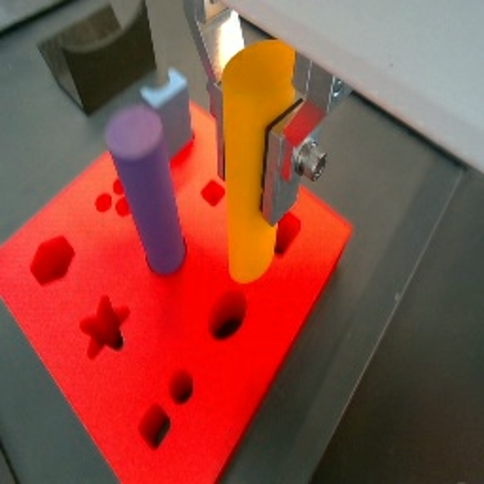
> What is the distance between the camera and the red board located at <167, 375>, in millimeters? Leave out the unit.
213
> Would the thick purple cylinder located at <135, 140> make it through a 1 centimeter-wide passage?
No
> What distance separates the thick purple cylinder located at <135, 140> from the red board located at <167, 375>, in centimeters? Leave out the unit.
12.4
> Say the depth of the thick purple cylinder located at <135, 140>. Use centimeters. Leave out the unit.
16.8
